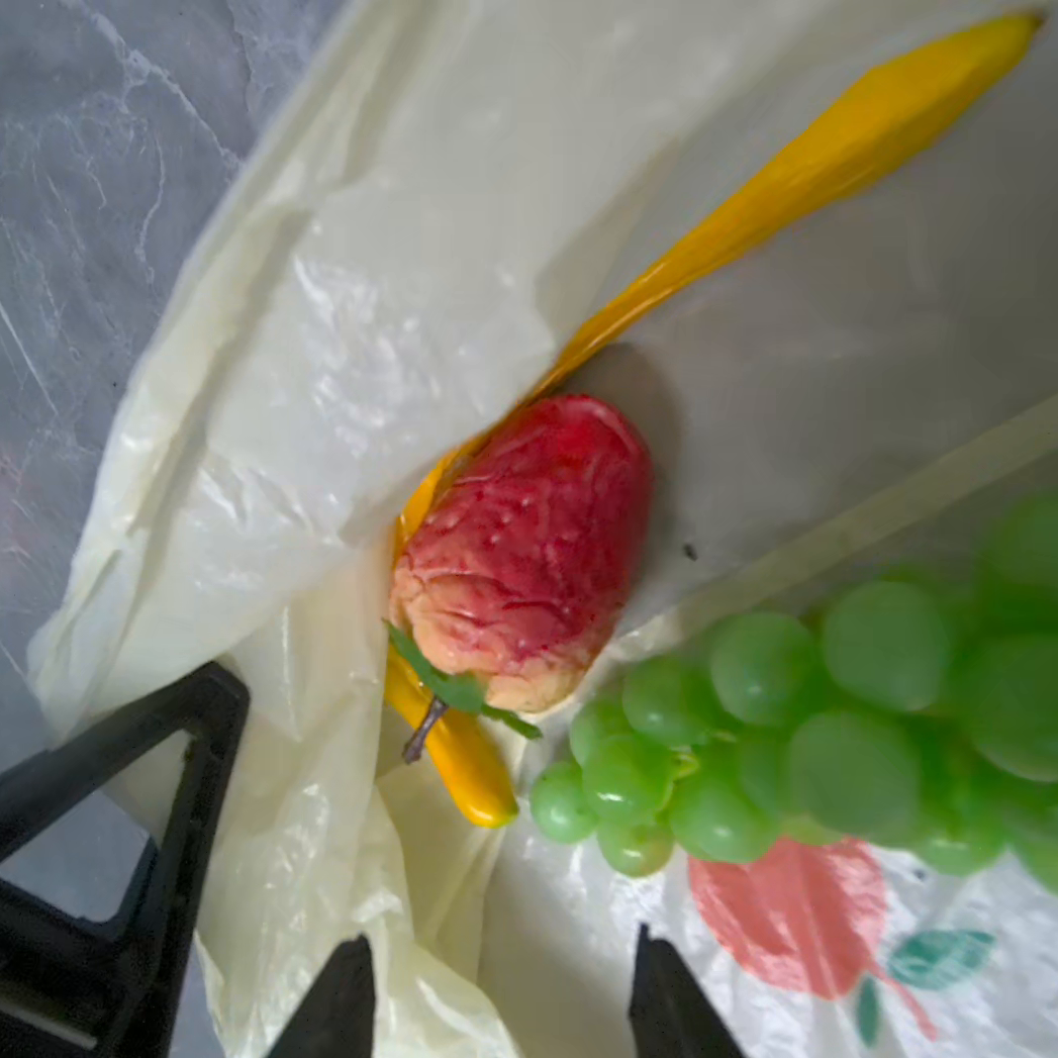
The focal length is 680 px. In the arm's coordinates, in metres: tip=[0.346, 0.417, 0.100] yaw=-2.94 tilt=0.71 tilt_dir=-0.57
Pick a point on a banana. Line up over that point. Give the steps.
Banana: at (794, 178)
Going straight down, the gripper lands at: (633, 849)
Gap right in the image ≈ 0.032 m
Gap up in the image ≈ 0.123 m
Image right, in the arm's axes = (cos(yaw), sin(yaw)) = (cos(-2.94), sin(-2.94)) = (-0.980, -0.200)
Image up, in the arm's axes = (-sin(yaw), cos(yaw)) = (0.200, -0.980)
Move = gap right · image right + gap up · image up = 0.032 · (-0.980, -0.200) + 0.123 · (0.200, -0.980) = (-0.007, -0.127) m
Goal = tip + move = (0.346, 0.417) + (-0.007, -0.127) = (0.339, 0.290) m
Distance to move = √((-0.007)² + (-0.127)²) = 0.127 m
Already lined up (within 0.02 m)? 0.127 ≥ 0.02, so no
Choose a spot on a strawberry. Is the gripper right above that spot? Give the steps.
Strawberry: at (521, 547)
Going straight down, the gripper lands at: (633, 849)
Gap right in the image ≈ -0.016 m
Gap up in the image ≈ 0.059 m
Image right, in the arm's axes = (cos(yaw), sin(yaw)) = (cos(-2.94), sin(-2.94)) = (-0.980, -0.200)
Image up, in the arm's axes = (-sin(yaw), cos(yaw)) = (0.200, -0.980)
Move = gap right · image right + gap up · image up = -0.016 · (-0.980, -0.200) + 0.059 · (0.200, -0.980) = (0.027, -0.055) m
Goal = tip + move = (0.346, 0.417) + (0.027, -0.055) = (0.373, 0.362) m
Distance to move = √(0.027² + (-0.055)²) = 0.061 m
Lined up (within 0.02 m)? 0.061 ≥ 0.02, so no
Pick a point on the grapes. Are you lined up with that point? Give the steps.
Grapes: at (954, 713)
Going straight down, the gripper lands at: (633, 849)
Gap right in the image ≈ 0.055 m
Gap up in the image ≈ 0.035 m
Image right, in the arm's axes = (cos(yaw), sin(yaw)) = (cos(-2.94), sin(-2.94)) = (-0.980, -0.200)
Image up, in the arm's axes = (-sin(yaw), cos(yaw)) = (0.200, -0.980)
Move = gap right · image right + gap up · image up = 0.055 · (-0.980, -0.200) + 0.035 · (0.200, -0.980) = (-0.047, -0.045) m
Goal = tip + move = (0.346, 0.417) + (-0.047, -0.045) = (0.299, 0.372) m
Distance to move = √((-0.047)² + (-0.045)²) = 0.065 m
Lined up (within 0.02 m)? 0.065 ≥ 0.02, so no
